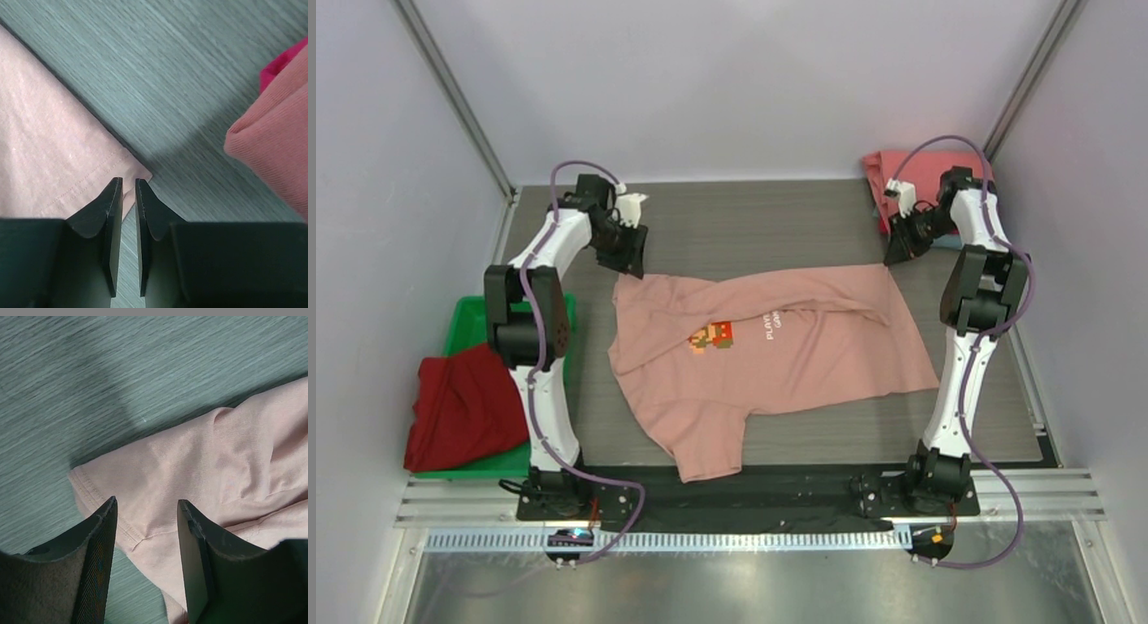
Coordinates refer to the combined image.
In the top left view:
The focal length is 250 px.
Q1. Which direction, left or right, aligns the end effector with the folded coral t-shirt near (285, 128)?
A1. Right, I think.

